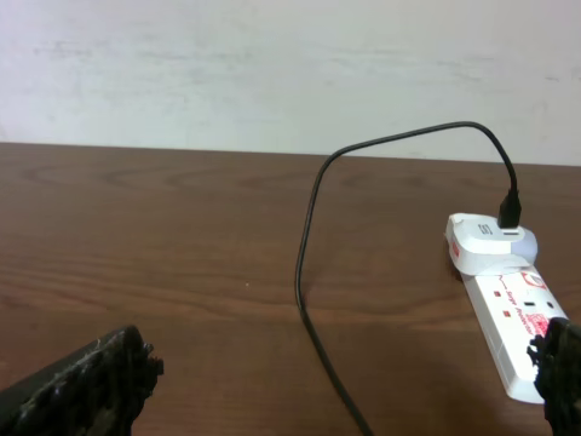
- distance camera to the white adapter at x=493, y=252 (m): 0.326
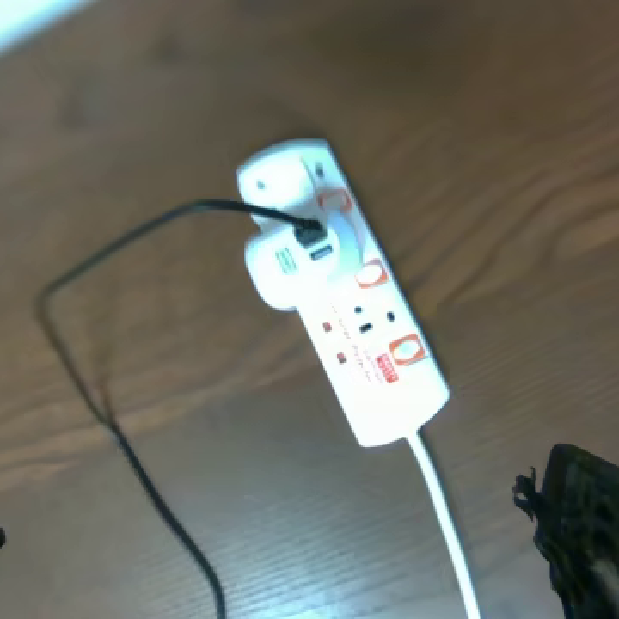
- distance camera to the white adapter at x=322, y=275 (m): 0.339
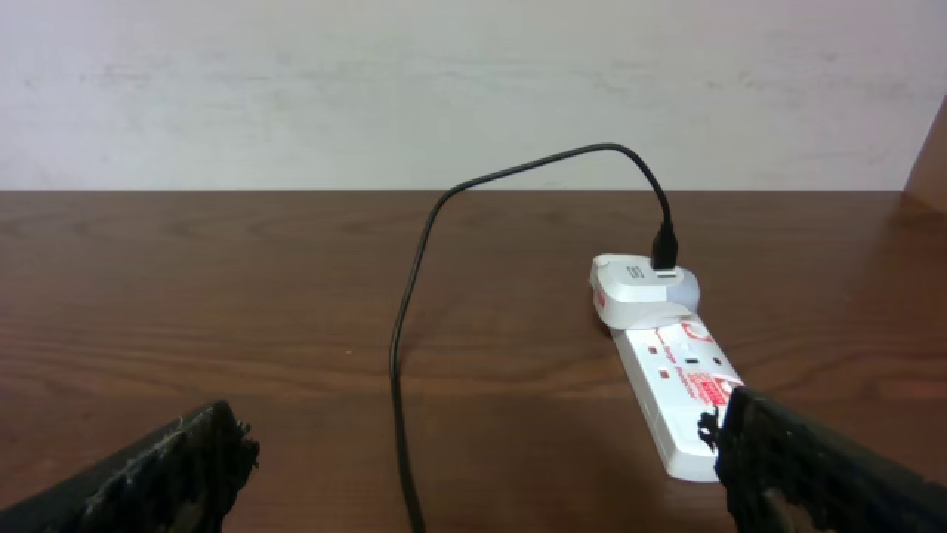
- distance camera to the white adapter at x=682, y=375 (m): 0.298
